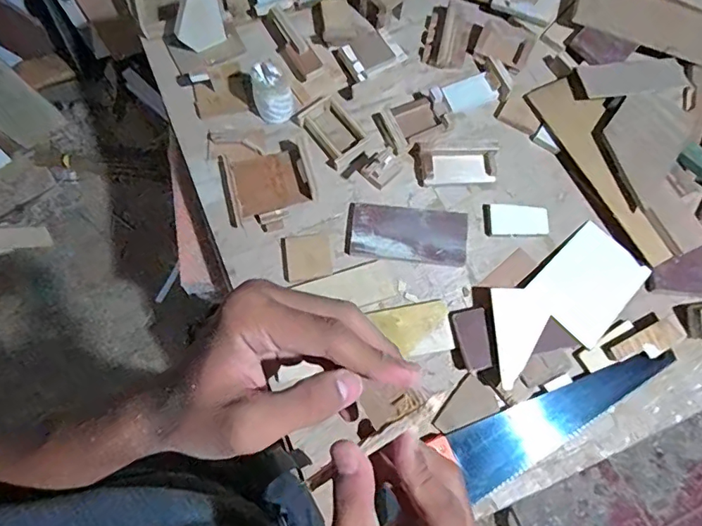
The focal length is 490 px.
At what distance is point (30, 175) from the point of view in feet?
5.507

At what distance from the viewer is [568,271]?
2.673 feet

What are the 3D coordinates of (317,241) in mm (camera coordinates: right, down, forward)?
(-57, -37, 842)

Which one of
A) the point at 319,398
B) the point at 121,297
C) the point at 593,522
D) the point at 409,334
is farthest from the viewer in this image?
the point at 121,297

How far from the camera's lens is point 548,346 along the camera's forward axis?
76.0 cm

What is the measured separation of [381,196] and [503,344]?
0.319 meters

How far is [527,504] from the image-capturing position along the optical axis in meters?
1.258

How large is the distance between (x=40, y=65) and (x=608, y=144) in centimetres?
184.2

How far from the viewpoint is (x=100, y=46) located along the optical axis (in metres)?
1.665

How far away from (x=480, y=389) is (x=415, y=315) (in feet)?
0.504

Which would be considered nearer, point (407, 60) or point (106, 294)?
point (407, 60)

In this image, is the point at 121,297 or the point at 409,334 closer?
the point at 409,334

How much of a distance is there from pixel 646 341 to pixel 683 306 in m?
0.112

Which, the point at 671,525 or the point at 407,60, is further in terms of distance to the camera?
the point at 671,525

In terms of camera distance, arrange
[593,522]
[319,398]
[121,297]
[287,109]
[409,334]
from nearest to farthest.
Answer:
1. [319,398]
2. [409,334]
3. [287,109]
4. [593,522]
5. [121,297]

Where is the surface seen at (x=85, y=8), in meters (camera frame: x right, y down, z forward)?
(-0.866, -0.833, 1.587)

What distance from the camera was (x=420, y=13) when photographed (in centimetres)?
92.8

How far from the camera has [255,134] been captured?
0.896 metres

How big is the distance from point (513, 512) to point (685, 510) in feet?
1.515

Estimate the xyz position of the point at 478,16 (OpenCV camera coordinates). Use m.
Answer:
(0.242, -0.468, 0.922)

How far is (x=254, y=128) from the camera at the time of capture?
89.8 cm

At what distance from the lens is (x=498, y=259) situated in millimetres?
829

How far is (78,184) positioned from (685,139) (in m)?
1.765
